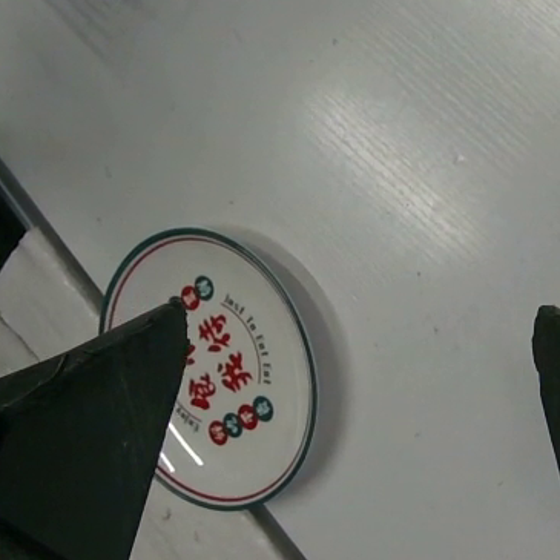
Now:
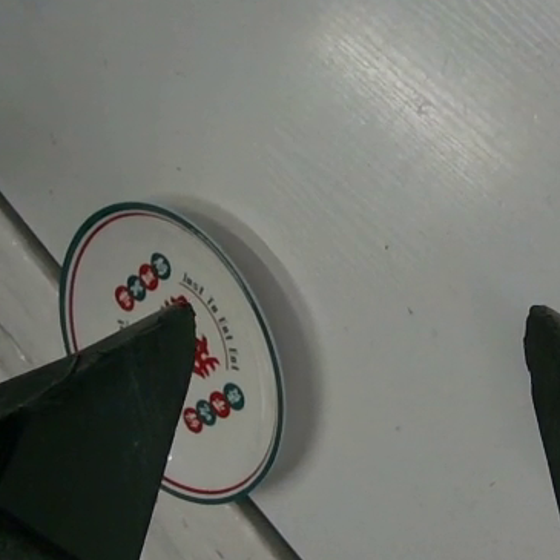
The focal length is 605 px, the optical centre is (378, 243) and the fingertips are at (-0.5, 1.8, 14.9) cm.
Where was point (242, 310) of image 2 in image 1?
[283, 328]
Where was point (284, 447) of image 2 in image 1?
[306, 458]
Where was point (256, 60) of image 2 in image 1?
[315, 114]
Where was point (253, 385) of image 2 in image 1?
[284, 399]
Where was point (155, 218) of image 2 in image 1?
[207, 243]
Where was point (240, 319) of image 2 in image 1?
[278, 337]
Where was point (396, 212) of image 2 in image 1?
[429, 244]
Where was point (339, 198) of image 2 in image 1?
[379, 231]
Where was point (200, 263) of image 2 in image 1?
[244, 285]
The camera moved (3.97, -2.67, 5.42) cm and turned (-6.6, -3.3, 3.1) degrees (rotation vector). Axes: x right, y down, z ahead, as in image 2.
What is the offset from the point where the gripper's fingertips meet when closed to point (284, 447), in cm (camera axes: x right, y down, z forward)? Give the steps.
In image 1: (306, 458)
Lens distortion: small
Without the rotation = (306, 458) rotated by (6.6, 3.3, -3.1) degrees = (352, 384)
Parallax in x = 352 − 284 = 68 px
Pixels from centre = 352 − 378 = -26 px
Depth = (focal length × move right − pixels from centre × move ahead) / parallax = (605 × 3.97 − (-26) × 5.42) / 68 = (2401.85 − (-140.92)) / 68 = 2542.77 / 68 = 37.4 cm
Right of the camera = (x − centre x) × depth / focal length = (284 − 378) × 37.4 / 605 = -5.8 cm
Down from the camera = (y − centre y) × depth / focal length = (447 − 243) × 37.4 / 605 = 12.6 cm
Offset = (right, down, depth) − fingertips = (-5.8, 12.6, 37.4) − (-0.5, 1.8, 14.9) = (-5.3, 10.8, 22.5) cm
Between the fingers? no
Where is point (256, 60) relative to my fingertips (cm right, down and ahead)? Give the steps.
In image 1: (315, 114)
Lens distortion: small
Without the rotation = (315, 114) rotated by (6.6, 3.3, -3.1) degrees = (340, 43)
Parallax in x = 340 − 256 = 84 px
Pixels from centre = 340 − 378 = -38 px
Depth = (focal length × move right − pixels from centre × move ahead) / parallax = (605 × 3.97 − (-38) × 5.42) / 84 = (2401.85 − (-205.96)) / 84 = 2607.81 / 84 = 31.0 cm
Right of the camera = (x − centre x) × depth / focal length = (256 − 378) × 31.0 / 605 = -6.3 cm
Down from the camera = (y − centre y) × depth / focal length = (60 − 243) × 31.0 / 605 = -9.4 cm
Offset = (right, down, depth) − fingertips = (-6.3, -9.4, 31.0) − (-0.5, 1.8, 14.9) = (-5.8, -11.2, 16.1) cm
Between the fingers? no
